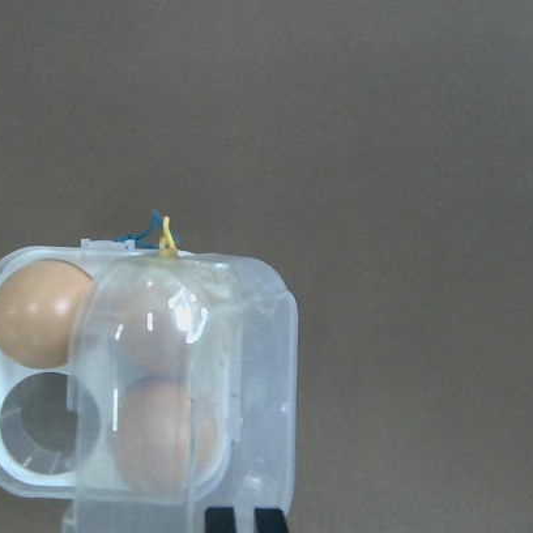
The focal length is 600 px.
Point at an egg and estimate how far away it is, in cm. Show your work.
Position in the image: (38, 301)
Endpoints: (19, 362), (52, 260)
Apparent span = √((52 − 19)² + (362 − 260)²) = 107 px
Real span ≈ 4.2 cm
Distance from the camera = focal length × real span ÷ apparent span = 600 × 4.2 ÷ 107 = 23.6 cm
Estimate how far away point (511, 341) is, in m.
0.28
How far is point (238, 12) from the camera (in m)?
0.28
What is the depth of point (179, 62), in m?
0.28
